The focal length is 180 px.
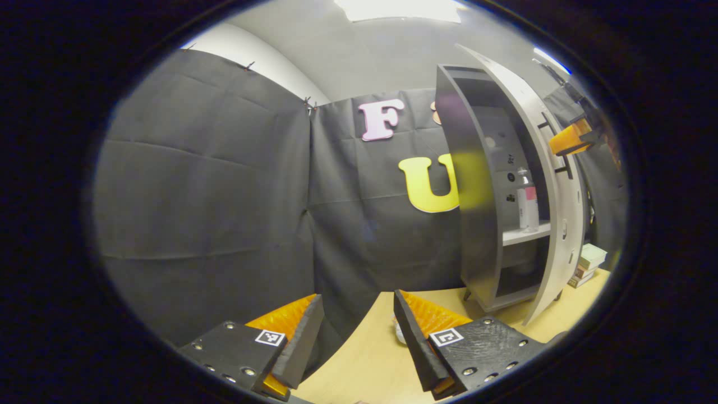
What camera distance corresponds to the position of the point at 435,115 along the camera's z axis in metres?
0.898

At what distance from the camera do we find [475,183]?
44.7 cm

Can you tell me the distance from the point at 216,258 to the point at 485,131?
1.237 m

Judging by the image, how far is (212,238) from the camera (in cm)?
46.4

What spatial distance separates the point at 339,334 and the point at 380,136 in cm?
152.8

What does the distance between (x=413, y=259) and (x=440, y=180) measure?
0.474 metres

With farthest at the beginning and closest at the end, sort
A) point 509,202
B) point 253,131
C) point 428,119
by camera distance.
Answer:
point 428,119, point 253,131, point 509,202

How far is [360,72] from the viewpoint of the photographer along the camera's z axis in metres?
1.857

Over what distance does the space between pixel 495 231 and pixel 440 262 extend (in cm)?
52.0

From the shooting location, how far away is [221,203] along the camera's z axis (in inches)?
20.58

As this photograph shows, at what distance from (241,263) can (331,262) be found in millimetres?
510

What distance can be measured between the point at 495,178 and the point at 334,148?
0.900 m

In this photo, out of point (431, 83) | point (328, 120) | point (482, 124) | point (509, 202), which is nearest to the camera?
point (509, 202)

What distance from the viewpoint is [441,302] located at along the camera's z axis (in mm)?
608

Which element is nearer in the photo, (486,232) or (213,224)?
(486,232)

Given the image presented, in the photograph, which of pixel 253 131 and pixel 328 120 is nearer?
pixel 253 131

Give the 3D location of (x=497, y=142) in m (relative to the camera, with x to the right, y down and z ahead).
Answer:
(0.627, -0.317, 0.575)

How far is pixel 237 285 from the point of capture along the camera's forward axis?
19.58 inches

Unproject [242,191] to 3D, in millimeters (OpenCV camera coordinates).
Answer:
(-469, -62, 622)

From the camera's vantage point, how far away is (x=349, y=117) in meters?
1.050

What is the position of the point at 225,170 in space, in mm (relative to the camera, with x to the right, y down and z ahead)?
(-517, -150, 554)

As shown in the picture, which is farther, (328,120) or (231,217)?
(328,120)

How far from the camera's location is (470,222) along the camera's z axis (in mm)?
531
